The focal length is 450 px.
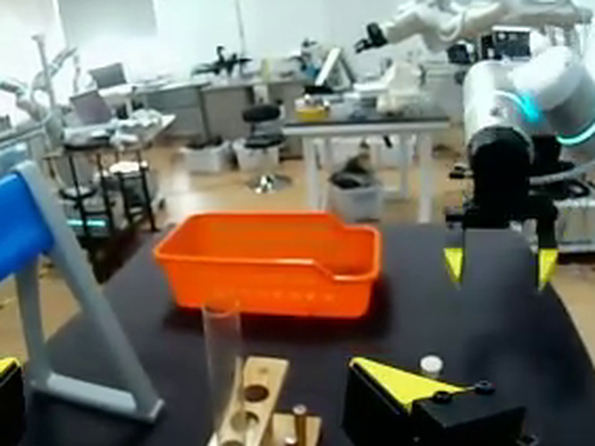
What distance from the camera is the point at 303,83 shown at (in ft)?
13.264

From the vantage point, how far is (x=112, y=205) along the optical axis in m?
2.080

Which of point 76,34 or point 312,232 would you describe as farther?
point 76,34

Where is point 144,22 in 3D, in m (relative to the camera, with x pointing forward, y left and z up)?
(5.273, 1.939, 2.704)

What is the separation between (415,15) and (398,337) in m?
1.467

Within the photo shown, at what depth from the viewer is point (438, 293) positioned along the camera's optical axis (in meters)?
0.598

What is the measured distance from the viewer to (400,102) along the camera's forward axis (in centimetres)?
180.9

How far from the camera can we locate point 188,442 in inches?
15.05

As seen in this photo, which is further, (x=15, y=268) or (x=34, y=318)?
(x=34, y=318)

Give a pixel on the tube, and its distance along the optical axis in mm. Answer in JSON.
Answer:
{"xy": [221, 358], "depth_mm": 240}

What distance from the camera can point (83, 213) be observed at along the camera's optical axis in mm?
2039

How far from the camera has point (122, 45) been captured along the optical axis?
546.1cm

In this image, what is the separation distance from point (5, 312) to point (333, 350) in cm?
210.5

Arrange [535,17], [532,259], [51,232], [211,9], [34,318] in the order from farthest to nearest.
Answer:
[211,9], [535,17], [532,259], [34,318], [51,232]

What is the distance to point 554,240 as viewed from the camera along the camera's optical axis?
41.6cm

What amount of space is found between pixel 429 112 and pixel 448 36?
32.5cm

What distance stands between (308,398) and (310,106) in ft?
5.446

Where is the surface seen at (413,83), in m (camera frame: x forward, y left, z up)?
(2.166, -0.619, 0.692)
